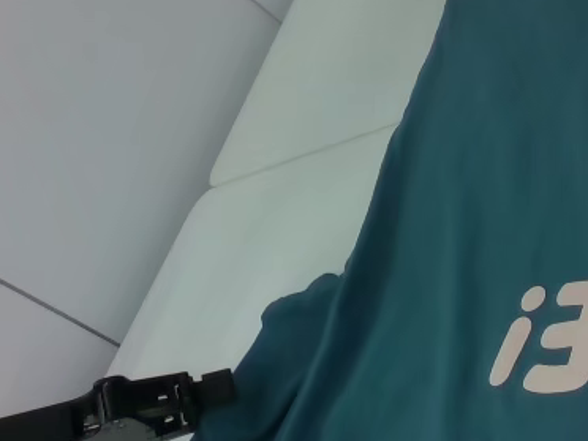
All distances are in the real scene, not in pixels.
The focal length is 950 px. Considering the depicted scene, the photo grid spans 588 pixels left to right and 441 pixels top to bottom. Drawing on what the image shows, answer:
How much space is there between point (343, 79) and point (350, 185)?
15.3 centimetres

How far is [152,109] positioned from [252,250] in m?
0.27

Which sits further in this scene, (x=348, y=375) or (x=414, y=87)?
(x=414, y=87)

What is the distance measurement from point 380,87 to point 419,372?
0.984 feet

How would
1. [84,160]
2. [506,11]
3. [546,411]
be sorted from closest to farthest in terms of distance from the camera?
[546,411]
[506,11]
[84,160]

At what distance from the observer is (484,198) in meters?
0.52

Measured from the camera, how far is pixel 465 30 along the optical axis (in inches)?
25.13

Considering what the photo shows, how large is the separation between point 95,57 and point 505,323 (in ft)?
1.97

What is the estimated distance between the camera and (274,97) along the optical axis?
3.001ft

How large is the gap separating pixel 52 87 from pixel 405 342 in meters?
0.53

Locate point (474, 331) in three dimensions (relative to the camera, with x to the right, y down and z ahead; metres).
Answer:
(0.088, 0.054, 0.464)

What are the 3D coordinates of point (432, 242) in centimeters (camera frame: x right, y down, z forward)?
(7.8, 1.2, 53.5)

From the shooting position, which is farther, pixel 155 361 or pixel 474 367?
pixel 155 361

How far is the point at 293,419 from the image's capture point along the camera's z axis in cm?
53.8

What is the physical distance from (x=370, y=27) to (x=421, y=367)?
402 mm

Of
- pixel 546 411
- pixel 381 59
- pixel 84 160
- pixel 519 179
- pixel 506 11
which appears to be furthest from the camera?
pixel 84 160

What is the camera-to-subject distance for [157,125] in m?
0.96

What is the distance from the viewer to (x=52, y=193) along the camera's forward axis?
90.5cm

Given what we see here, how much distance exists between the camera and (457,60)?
2.060 feet

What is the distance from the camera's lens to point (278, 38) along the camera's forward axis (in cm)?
100.5

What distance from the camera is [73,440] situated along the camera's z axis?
53.2 cm

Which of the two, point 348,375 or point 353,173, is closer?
point 348,375

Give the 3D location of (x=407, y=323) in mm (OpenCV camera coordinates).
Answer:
(61, 55, 513)
